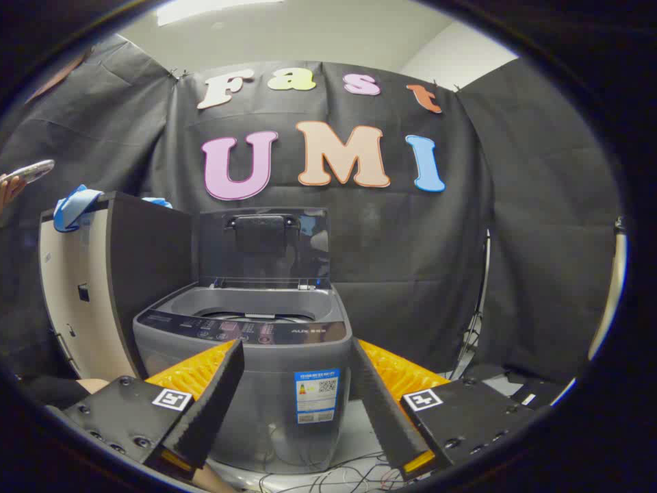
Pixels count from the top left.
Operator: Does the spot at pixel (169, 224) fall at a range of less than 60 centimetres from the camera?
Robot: Yes
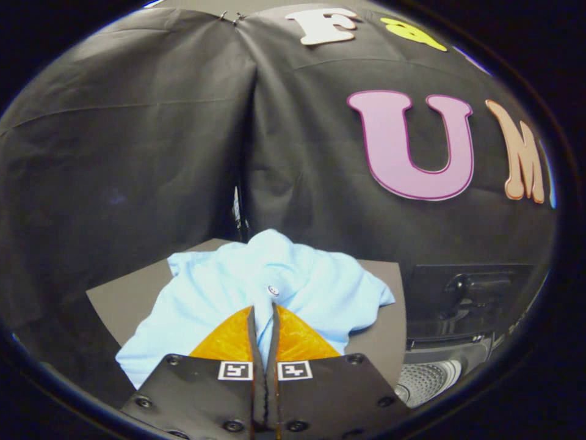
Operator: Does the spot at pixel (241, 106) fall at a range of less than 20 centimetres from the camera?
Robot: No
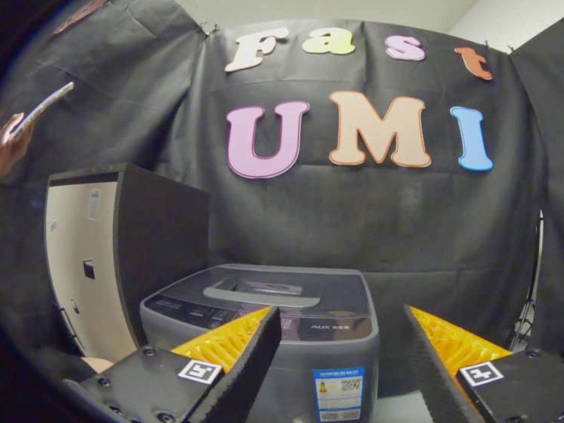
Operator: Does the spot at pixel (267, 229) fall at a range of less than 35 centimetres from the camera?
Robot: No
